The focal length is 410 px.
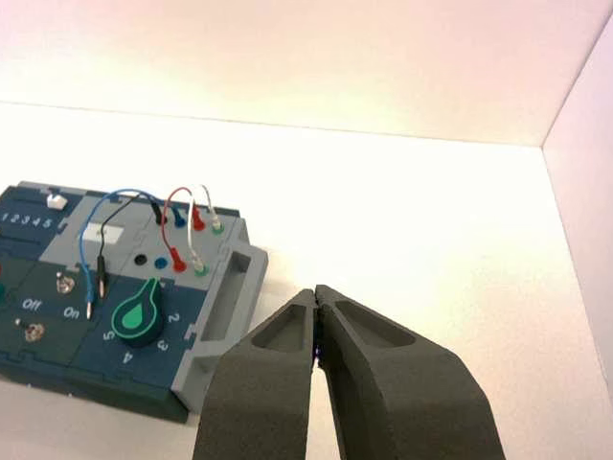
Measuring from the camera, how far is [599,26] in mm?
528

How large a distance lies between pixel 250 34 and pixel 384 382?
2.053ft

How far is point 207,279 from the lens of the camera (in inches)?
16.39

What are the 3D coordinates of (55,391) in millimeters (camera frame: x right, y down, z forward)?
(-266, 171, 415)

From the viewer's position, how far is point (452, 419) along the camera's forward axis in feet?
0.23

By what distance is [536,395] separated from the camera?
42.7cm

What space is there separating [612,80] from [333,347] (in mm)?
557

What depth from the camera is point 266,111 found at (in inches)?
27.60

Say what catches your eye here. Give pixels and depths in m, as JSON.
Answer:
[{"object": "green knob", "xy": [140, 313], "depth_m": 0.368}]

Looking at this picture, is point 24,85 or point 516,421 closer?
point 516,421

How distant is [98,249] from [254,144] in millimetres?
328

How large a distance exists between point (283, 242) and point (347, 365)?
1.500ft

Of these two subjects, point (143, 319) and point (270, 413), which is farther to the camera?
point (143, 319)

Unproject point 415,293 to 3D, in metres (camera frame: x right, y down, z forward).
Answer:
(0.132, 0.078, 0.503)

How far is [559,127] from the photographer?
2.002ft

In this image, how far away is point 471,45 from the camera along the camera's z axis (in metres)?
0.57

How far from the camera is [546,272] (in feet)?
1.71

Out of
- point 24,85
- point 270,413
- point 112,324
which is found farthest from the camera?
point 24,85
